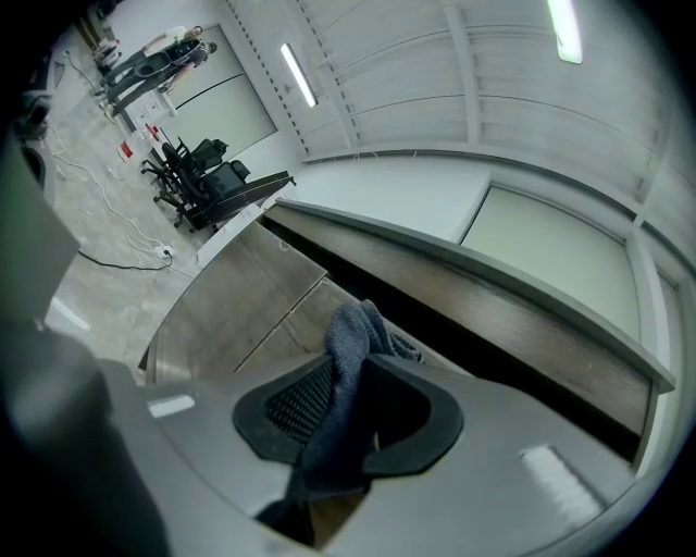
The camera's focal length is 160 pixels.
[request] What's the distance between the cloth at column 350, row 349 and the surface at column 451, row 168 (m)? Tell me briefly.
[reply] Straight line: 1.88 m.
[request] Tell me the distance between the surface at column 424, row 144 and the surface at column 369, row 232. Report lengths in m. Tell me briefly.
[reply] Somewhere around 2.07 m.
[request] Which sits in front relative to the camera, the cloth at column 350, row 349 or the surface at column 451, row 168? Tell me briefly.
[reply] It's the cloth at column 350, row 349.
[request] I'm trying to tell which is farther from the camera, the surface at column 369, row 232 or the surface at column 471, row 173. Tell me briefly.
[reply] The surface at column 471, row 173 is deeper.
